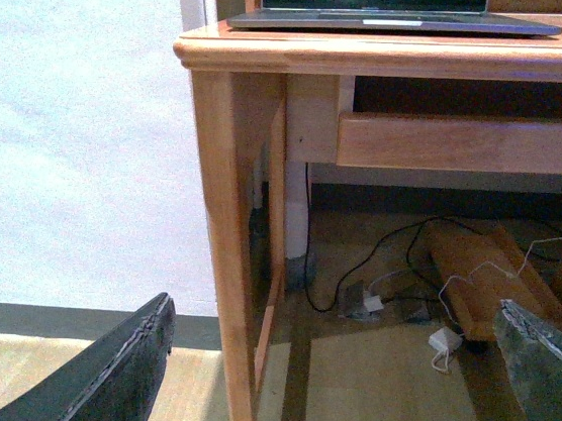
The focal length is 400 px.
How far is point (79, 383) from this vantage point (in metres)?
0.07

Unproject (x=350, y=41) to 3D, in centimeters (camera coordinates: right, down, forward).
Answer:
(5.7, -13.8, 33.2)

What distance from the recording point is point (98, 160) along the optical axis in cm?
72.1

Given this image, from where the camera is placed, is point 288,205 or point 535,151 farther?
point 288,205

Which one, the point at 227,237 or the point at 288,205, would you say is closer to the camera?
the point at 227,237

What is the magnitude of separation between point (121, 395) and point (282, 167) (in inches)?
32.70

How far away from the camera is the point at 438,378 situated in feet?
2.82

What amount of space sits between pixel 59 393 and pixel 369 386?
34.93 inches

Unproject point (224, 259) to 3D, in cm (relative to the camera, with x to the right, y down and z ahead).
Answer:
(-6.3, 5.6, 45.7)

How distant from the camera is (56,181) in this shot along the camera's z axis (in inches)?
29.55

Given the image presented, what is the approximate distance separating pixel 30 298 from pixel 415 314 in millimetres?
915

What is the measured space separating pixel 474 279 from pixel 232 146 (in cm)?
85.9

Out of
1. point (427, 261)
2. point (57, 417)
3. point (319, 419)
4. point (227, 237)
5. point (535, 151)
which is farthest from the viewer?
point (427, 261)

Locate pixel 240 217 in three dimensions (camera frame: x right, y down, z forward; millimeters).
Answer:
(-43, 8, 434)

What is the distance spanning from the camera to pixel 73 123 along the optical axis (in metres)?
0.69

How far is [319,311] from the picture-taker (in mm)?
1043

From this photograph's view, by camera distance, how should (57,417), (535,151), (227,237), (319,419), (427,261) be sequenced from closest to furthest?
(57,417) < (535,151) < (227,237) < (319,419) < (427,261)

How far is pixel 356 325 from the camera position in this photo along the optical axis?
99.8 centimetres

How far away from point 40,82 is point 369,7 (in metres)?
0.52

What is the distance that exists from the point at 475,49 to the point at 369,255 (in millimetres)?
979

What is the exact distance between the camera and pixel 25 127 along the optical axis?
704 mm

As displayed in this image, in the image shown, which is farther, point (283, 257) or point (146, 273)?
point (283, 257)

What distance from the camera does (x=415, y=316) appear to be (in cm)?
100.9
